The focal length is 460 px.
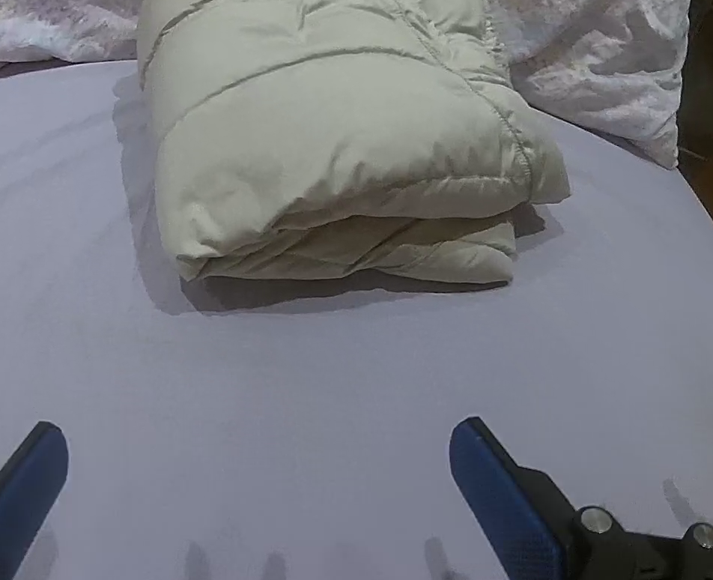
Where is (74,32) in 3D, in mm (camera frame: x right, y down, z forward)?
(-270, -269, 349)

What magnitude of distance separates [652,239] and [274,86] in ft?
1.474

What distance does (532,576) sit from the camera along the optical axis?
0.241 ft

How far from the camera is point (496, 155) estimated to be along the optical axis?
0.266 metres

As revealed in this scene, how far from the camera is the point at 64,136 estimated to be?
30.3cm

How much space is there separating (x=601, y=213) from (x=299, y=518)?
0.418 metres

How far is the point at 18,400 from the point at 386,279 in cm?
23.0

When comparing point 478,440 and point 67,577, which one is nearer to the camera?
point 478,440

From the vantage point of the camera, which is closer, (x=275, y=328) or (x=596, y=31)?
(x=275, y=328)

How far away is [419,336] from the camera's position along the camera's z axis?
27.9 centimetres

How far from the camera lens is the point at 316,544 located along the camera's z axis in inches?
7.59

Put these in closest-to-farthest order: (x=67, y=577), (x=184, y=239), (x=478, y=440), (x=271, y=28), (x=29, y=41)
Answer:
(x=478, y=440), (x=67, y=577), (x=184, y=239), (x=271, y=28), (x=29, y=41)

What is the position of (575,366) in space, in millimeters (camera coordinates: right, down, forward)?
(160, 53, 302)

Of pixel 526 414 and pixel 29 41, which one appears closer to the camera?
pixel 526 414

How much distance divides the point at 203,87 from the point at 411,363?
0.198m

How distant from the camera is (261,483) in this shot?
0.665 feet

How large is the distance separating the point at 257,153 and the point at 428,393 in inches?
6.28

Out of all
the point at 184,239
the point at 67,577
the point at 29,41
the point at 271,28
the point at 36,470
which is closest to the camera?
the point at 36,470

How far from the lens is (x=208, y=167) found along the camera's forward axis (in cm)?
21.8

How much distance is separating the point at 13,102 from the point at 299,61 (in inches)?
11.79

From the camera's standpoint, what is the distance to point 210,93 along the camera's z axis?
0.227 m

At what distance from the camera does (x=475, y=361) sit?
28.0 centimetres

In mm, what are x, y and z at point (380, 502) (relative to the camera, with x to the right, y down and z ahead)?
(15, 105, 213)
